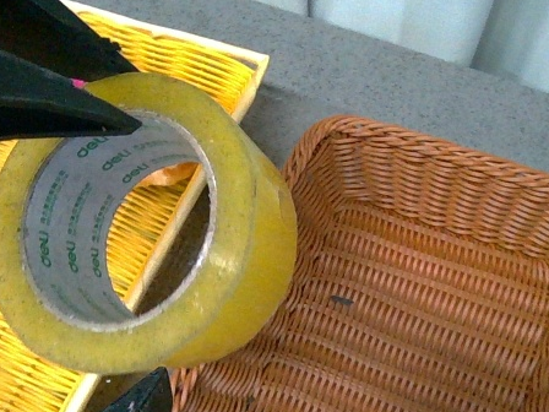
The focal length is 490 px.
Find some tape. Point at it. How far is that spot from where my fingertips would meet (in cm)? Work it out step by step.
Where the fingertips would meet: at (362, 380), depth ~ 10.0 cm
Tape: at (60, 188), depth ~ 19.6 cm
Ahead = object depth - fingertip depth = 19.6 - 10.0 = 9.6 cm
Right of the fingertips ~ -11.4 cm
Down from the fingertips ~ -5.6 cm
Total distance = sqrt(ahead**2 + right**2 + down**2) = sqrt(9.6**2 + (-11.4)**2 + (-5.6)**2) = 15.9 cm
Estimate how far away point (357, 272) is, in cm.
35.6
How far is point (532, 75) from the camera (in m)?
0.450
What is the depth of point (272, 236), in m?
0.179
